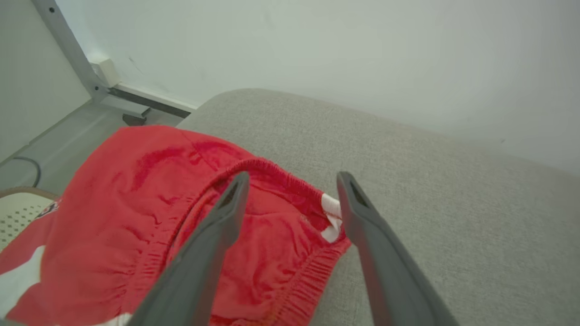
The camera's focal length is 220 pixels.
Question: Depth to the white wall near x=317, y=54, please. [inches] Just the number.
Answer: 17.0

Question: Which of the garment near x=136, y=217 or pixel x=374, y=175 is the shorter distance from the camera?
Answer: garment near x=136, y=217

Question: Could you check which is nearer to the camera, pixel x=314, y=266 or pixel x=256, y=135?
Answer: pixel x=314, y=266

